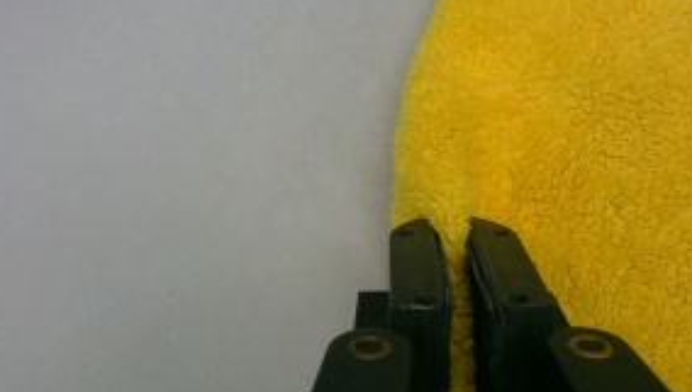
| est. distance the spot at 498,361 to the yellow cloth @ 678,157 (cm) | 6.9 |
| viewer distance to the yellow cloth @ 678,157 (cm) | 10.6 |
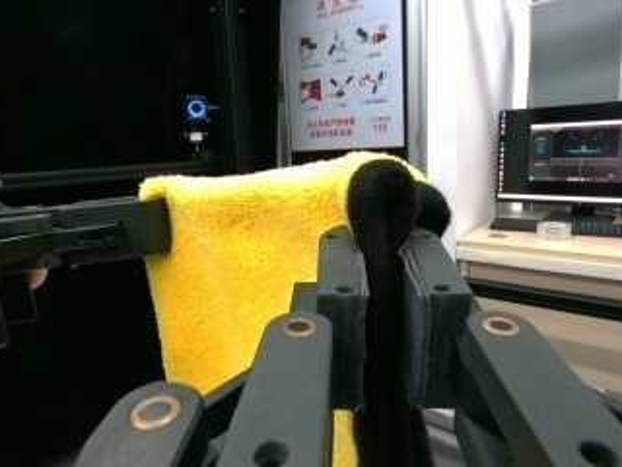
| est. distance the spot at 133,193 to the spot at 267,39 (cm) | 69.5 |
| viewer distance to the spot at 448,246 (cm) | 138.3 |
